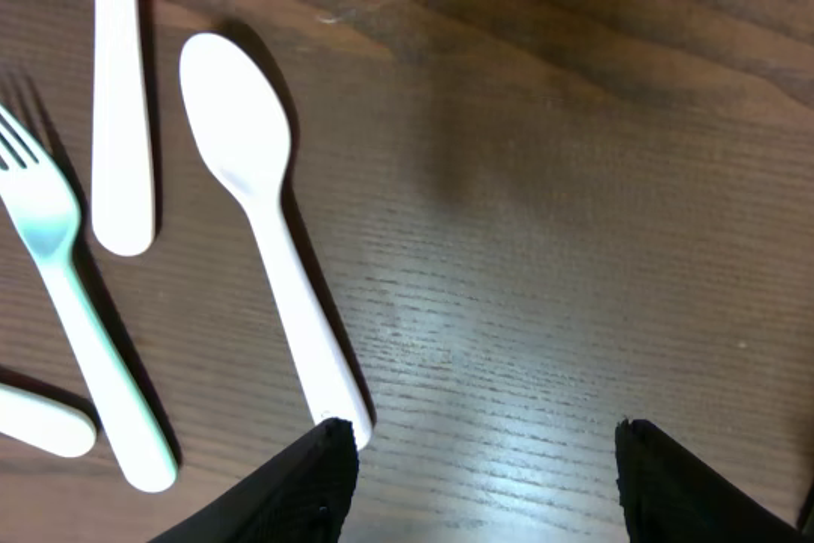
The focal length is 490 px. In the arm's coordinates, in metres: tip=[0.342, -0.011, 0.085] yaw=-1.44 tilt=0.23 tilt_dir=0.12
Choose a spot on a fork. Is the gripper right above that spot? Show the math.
Fork: pixel (32, 186)
Going straight down, the gripper lands at: (477, 304)
Offset right in the picture ≈ -0.163 m
Offset up in the picture ≈ 0.044 m
Picture right, in the arm's axes = (cos(yaw), sin(yaw)) = (cos(-1.44), sin(-1.44)) = (0.130, -0.991)
Picture up, in the arm's axes = (-sin(yaw), cos(yaw)) = (0.991, 0.130)
Move = offset right × picture right + offset up × picture up = -0.163 × (0.130, -0.991) + 0.044 × (0.991, 0.130) = (0.022, 0.167) m
Target = tip + move = (0.342, -0.011) + (0.022, 0.167) = (0.364, 0.156) m
Distance to move = √(0.022² + 0.167²) = 0.168 m
Lined up (within 0.02 m)? 0.168 ≥ 0.02, so no
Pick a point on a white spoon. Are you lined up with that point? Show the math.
White spoon: pixel (35, 420)
Going straight down, the gripper lands at: (477, 304)
Offset right in the picture ≈ -0.182 m
Offset up in the picture ≈ -0.051 m
Picture right, in the arm's axes = (cos(yaw), sin(yaw)) = (cos(-1.44), sin(-1.44)) = (0.130, -0.991)
Picture up, in the arm's axes = (-sin(yaw), cos(yaw)) = (0.991, 0.130)
Move = offset right × picture right + offset up × picture up = -0.182 × (0.130, -0.991) + (-0.051) × (0.991, 0.130) = (-0.074, 0.174) m
Target = tip + move = (0.342, -0.011) + (-0.074, 0.174) = (0.268, 0.163) m
Distance to move = √((-0.074)² + 0.174²) = 0.189 m
Lined up (within 0.02 m)? 0.189 ≥ 0.02, so no
